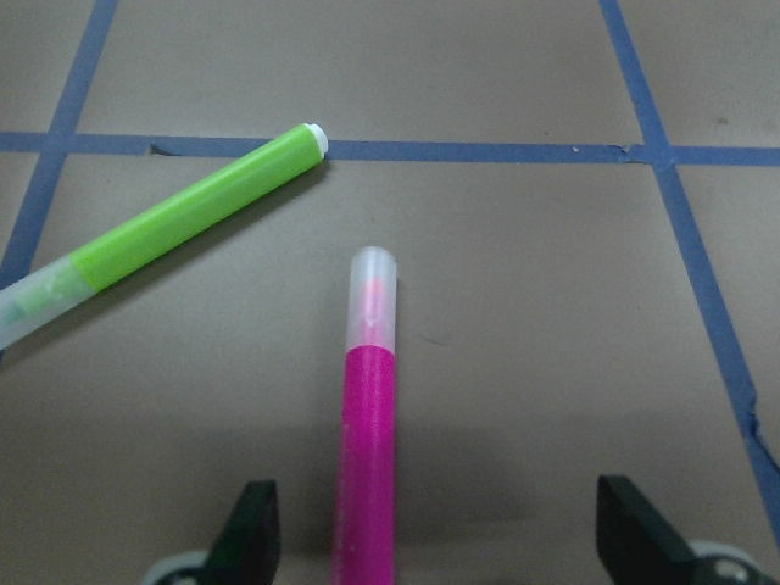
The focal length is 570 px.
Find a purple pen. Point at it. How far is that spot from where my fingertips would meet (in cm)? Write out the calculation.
Where the fingertips would meet: at (434, 496), depth ≈ 16.0 cm
Purple pen: at (363, 561), depth ≈ 14.4 cm
Forward = object depth - fingertip depth = 14.4 - 16.0 = -1.6 cm
Right of the fingertips ≈ -1.9 cm
Down from the fingertips ≈ 1.1 cm
Total distance = sqrt(forward^2 + right^2 + down^2) = sqrt((-1.6)^2 + (-1.9)^2 + 1.1^2) = 2.7 cm
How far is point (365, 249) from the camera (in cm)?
18.9
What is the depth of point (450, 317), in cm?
19.3
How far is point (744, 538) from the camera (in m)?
0.16
